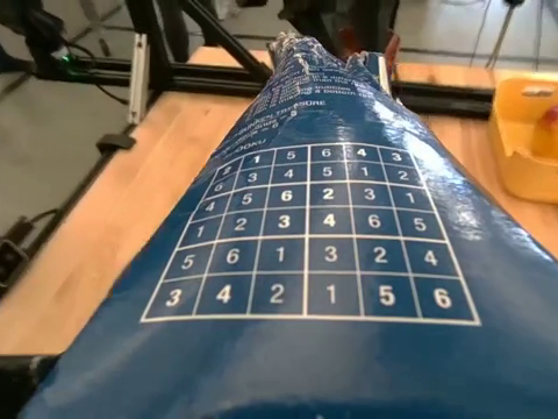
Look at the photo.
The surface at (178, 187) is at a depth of 55.1 centimetres.
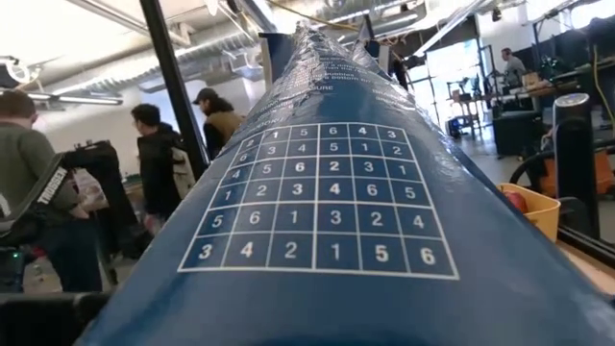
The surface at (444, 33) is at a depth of 515.7 centimetres.
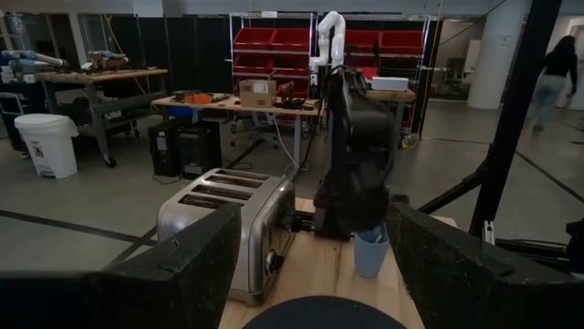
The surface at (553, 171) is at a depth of 370.3 centimetres.
